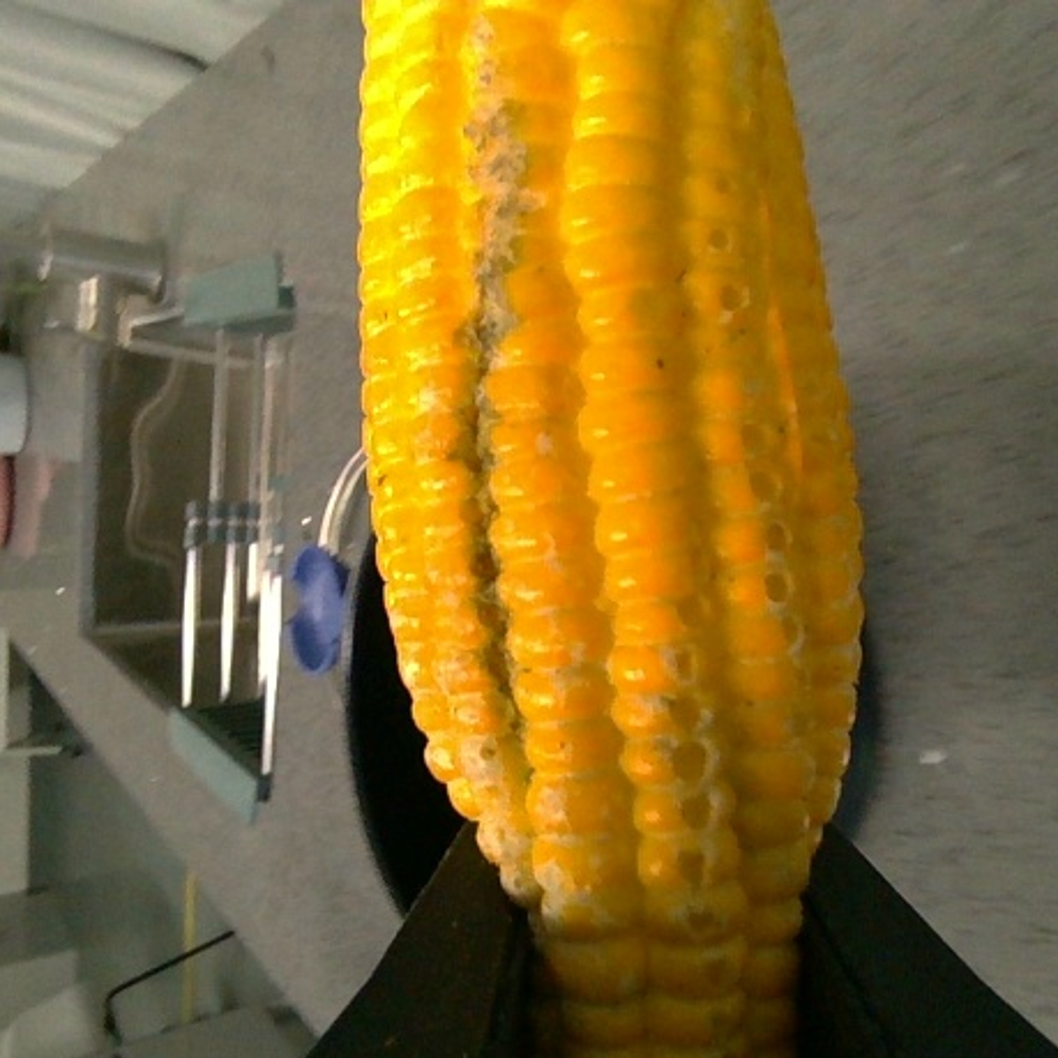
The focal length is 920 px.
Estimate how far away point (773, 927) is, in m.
0.073
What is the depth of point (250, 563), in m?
0.632
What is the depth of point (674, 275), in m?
0.069
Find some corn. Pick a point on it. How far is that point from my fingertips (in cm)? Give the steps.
Where the fingertips would meet: pixel (607, 770), depth ≈ 10.0 cm
Corn: pixel (609, 439), depth ≈ 6.9 cm
Ahead = object depth - fingertip depth = 6.9 - 10.0 = -3.1 cm
Right of the fingertips ≈ -0.2 cm
Down from the fingertips ≈ -3.2 cm
Straight-line distance = √(ahead² + right² + down²) = √((-3.1)² + (-0.2)² + (-3.2)²) = 4.5 cm
